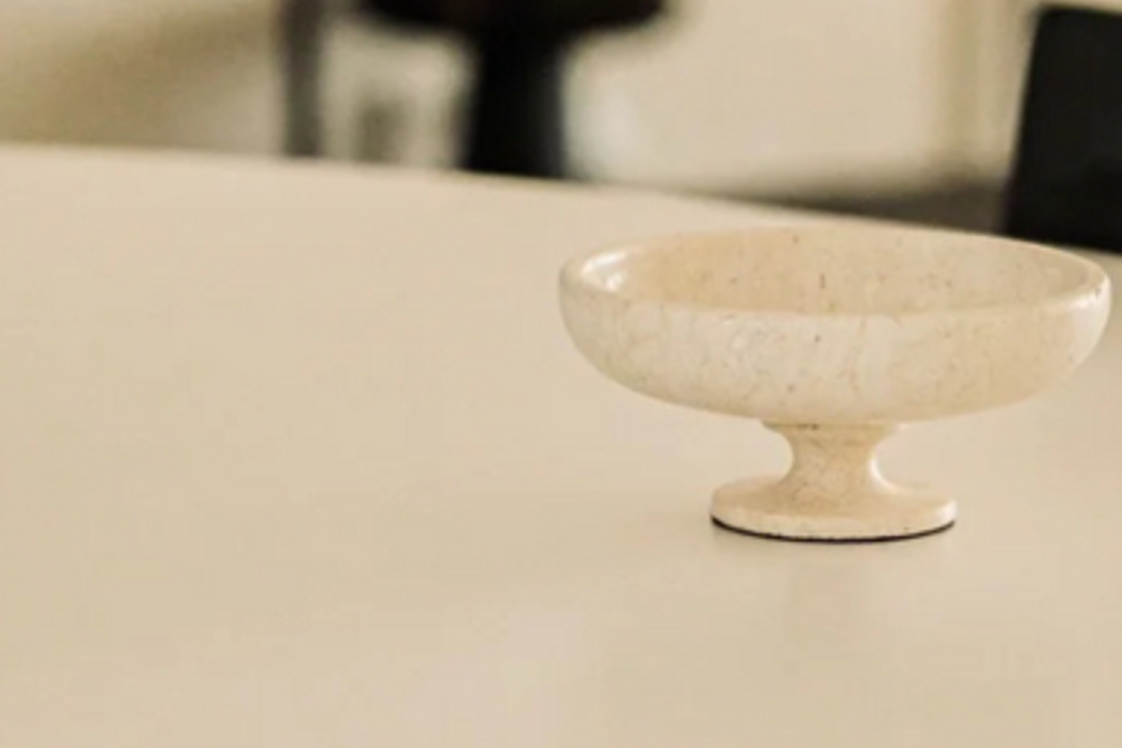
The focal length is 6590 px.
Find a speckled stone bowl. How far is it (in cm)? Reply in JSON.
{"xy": [837, 348], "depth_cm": 279.3}
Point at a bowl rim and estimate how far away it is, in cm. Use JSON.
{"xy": [1052, 301], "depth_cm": 284.4}
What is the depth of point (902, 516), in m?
2.87
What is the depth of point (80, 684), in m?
2.66
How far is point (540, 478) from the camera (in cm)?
294.5
